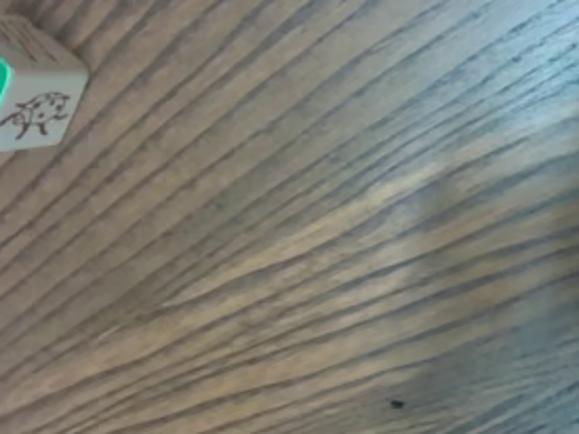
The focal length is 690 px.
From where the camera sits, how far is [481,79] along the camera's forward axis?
6.94 inches

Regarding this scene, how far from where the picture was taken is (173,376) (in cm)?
24.4

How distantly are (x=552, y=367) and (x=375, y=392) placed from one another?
0.06 meters

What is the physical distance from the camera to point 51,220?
9.94 inches

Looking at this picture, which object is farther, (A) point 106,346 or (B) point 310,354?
(A) point 106,346

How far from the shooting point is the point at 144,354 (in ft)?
0.81

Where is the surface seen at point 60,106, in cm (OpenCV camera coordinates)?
(-6.8, -3.3, 23.0)

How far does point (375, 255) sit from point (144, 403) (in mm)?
107

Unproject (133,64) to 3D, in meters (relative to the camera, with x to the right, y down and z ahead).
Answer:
(-0.045, -0.046, 0.224)

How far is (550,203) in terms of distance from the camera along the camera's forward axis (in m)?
0.17

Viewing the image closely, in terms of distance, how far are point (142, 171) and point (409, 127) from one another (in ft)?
0.30

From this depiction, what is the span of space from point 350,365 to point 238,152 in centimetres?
7.3

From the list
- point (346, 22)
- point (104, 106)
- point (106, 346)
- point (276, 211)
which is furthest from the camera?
point (106, 346)

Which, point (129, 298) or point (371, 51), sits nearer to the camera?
point (371, 51)

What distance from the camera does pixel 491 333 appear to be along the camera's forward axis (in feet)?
0.62

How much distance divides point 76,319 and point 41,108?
7.6cm

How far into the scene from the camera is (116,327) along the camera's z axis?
250 mm

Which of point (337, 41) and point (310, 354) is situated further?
point (310, 354)

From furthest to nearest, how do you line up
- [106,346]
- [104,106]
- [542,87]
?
[106,346] → [104,106] → [542,87]

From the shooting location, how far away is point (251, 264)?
220 mm

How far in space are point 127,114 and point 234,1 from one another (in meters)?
0.05

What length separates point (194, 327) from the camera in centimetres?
23.5

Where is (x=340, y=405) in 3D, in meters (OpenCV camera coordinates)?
(0.016, 0.060, 0.216)
